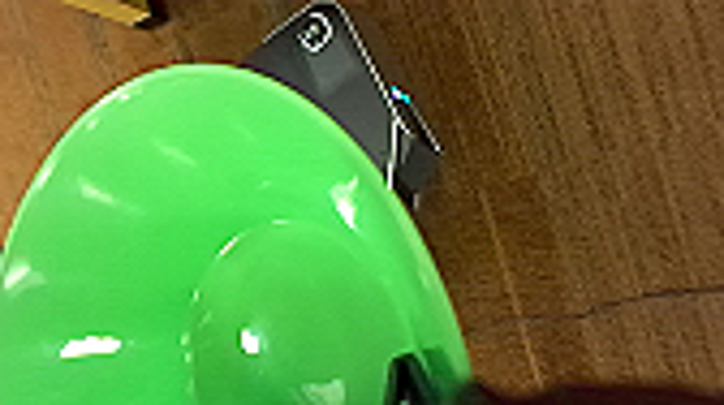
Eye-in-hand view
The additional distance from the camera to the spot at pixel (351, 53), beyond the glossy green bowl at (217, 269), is 38.7 centimetres.
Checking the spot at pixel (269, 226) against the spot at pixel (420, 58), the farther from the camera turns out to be the spot at pixel (420, 58).
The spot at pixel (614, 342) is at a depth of 78.5 centimetres.
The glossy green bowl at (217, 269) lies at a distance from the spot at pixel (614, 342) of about 86.1 centimetres.
